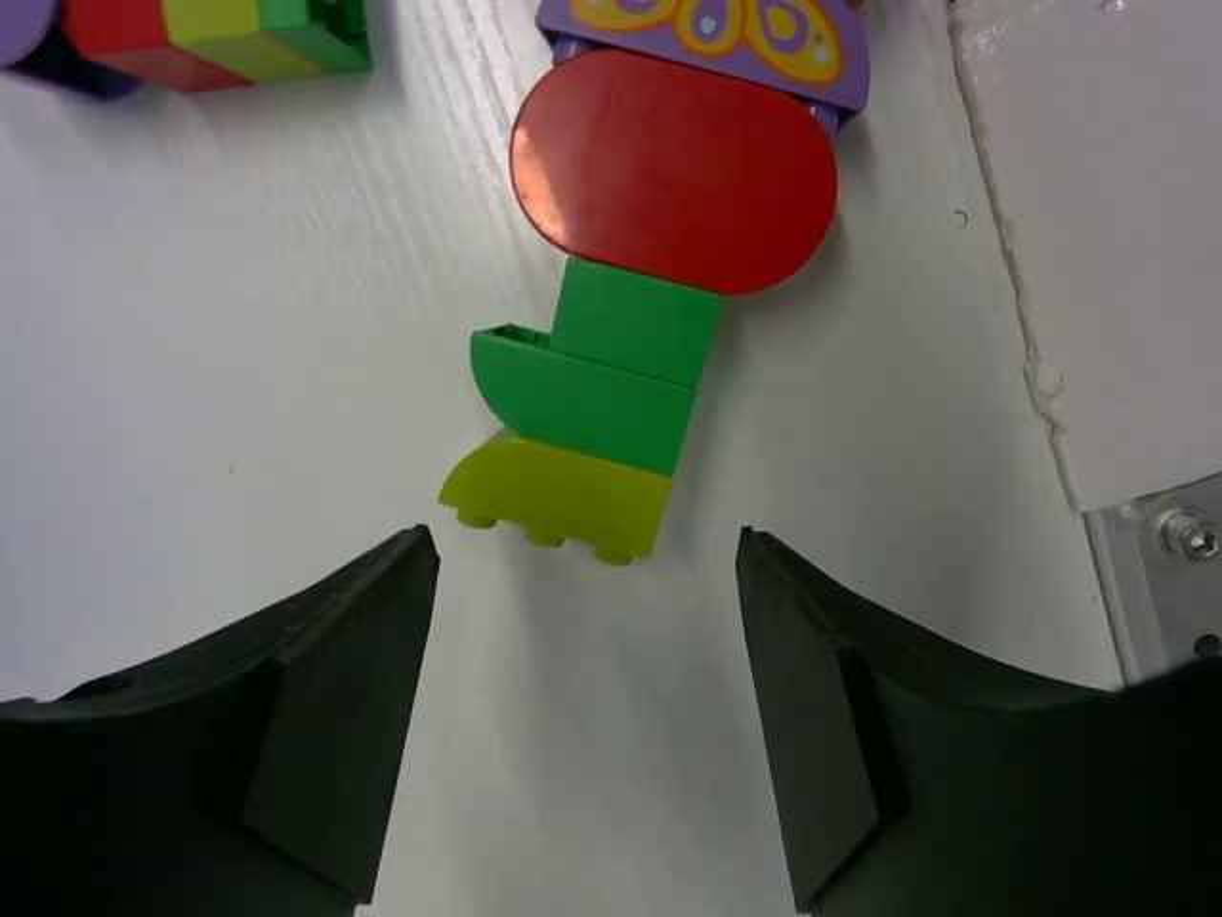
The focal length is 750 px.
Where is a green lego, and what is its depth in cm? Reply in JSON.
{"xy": [621, 319], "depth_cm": 14.7}
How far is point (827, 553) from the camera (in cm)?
18.6
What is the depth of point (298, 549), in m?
0.20
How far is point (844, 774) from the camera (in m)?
0.09
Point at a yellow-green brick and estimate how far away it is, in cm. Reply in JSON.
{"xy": [222, 33], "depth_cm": 14.2}
